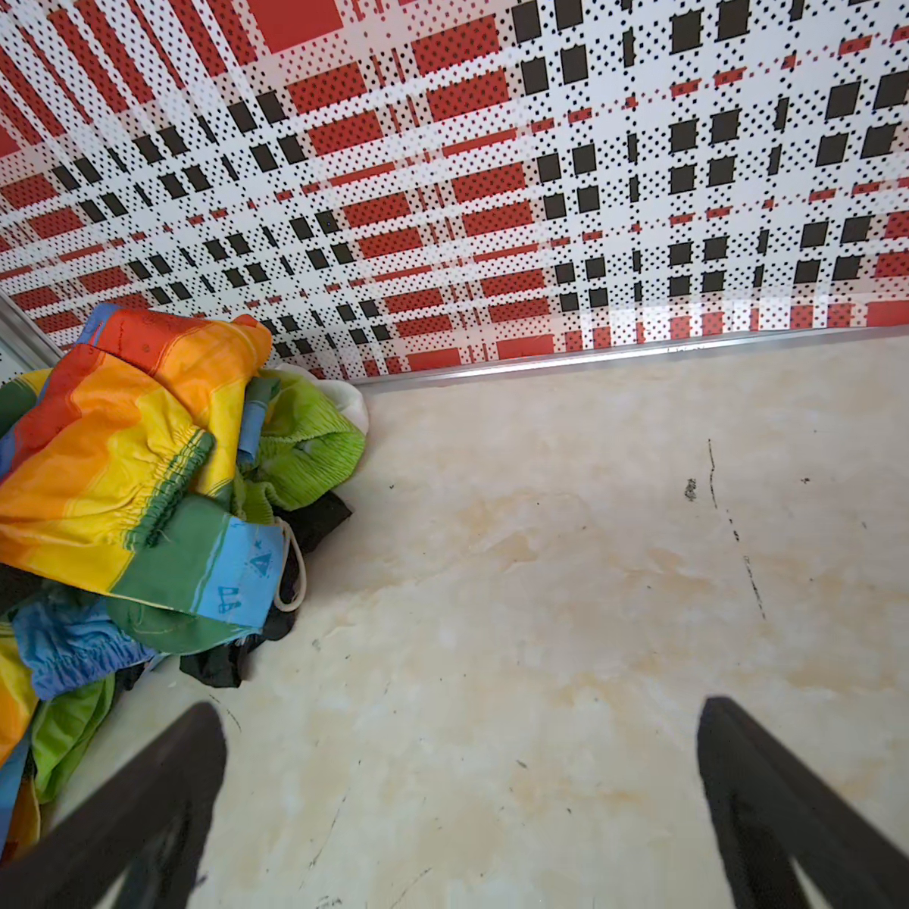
How far do I shift left or right to line up with the rainbow patchwork cloth at (100, 464)?
Answer: Left 238mm.
Looking at the gripper, is the lime-green garment at (312, 449) off to its left or its right?
Answer: Left.
Tool tip moves 100mm along its heading. Still short of the rainbow patchwork cloth at (100, 464) afterwards? Write 1 for yes and 0 for no.
Answer: 1
Does the TCP fall short of the lime-green garment at (312, 449) after 200mm along its heading? Write 1 for yes and 0 for no.
Answer: 1
